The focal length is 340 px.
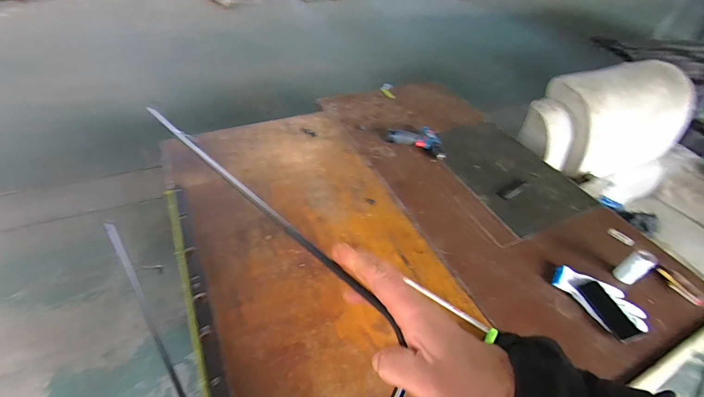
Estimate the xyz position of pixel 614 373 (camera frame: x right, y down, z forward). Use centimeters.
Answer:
(60.9, 40.6, 79.8)

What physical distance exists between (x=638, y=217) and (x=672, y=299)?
0.542 metres

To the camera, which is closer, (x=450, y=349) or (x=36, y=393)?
(x=450, y=349)

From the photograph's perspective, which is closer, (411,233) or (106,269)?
(411,233)

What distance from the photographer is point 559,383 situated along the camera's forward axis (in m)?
0.300

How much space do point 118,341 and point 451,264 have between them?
1.425 meters

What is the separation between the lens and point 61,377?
1.355 m

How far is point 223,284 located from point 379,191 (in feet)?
1.823

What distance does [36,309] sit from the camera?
1.446 metres

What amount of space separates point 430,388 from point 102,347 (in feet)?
5.508

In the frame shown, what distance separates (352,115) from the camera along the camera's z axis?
1516 mm

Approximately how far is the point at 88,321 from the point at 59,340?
0.109 metres

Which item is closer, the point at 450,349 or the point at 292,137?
the point at 450,349

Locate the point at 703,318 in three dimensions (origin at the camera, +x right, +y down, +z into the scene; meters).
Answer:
(0.939, 0.321, 0.918)

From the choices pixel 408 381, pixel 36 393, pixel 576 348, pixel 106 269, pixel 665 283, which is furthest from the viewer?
pixel 106 269

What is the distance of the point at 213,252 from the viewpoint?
93.3 centimetres

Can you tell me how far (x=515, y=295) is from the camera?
0.907m

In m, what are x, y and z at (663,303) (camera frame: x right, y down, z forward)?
(0.839, 0.281, 0.926)

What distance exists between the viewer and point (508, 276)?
94.4cm

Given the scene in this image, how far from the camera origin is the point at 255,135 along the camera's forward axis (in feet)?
4.223

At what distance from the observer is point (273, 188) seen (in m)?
1.126

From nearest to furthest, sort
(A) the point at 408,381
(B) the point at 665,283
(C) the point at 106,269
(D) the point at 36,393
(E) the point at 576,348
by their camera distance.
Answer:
1. (A) the point at 408,381
2. (E) the point at 576,348
3. (B) the point at 665,283
4. (D) the point at 36,393
5. (C) the point at 106,269

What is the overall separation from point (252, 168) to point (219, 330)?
56.7cm
